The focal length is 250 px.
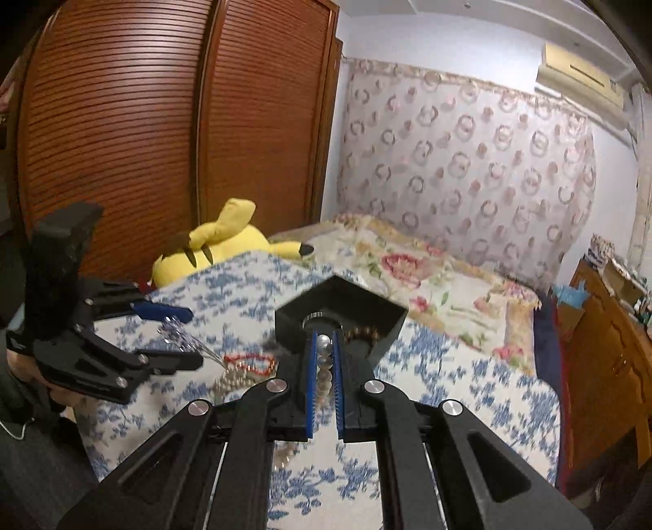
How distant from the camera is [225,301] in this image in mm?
394

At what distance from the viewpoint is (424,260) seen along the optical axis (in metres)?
1.264

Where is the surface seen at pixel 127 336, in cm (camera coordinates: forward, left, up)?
(28.7, 29.9, -9.2)

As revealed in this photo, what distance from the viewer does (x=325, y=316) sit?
0.380m

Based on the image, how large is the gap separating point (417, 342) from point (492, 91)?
2128 mm

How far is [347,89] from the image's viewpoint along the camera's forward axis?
1.894 meters

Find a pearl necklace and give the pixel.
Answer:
(324, 367)

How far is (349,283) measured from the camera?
0.375 meters

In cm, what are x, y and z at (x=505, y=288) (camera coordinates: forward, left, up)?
(109.1, -96.8, -7.3)

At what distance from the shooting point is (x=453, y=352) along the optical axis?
0.334 metres

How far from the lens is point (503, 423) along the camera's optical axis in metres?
0.222

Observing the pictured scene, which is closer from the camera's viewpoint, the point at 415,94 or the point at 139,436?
the point at 139,436

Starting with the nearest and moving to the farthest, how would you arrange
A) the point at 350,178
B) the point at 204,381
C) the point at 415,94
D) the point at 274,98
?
the point at 204,381, the point at 274,98, the point at 415,94, the point at 350,178

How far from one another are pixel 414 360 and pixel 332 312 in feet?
0.483

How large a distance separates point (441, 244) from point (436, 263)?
886 millimetres

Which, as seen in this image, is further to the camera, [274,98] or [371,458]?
[274,98]

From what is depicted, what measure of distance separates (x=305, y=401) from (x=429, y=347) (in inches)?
12.72

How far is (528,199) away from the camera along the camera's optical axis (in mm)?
1410
